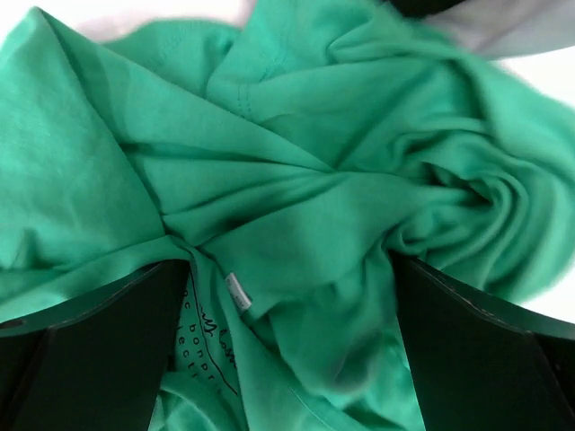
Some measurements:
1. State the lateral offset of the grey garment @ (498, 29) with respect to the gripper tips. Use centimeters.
Right by 8.7 cm.
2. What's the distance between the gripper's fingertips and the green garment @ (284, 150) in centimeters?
4.8 cm.
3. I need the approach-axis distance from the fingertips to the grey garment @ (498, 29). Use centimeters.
7.0 cm.
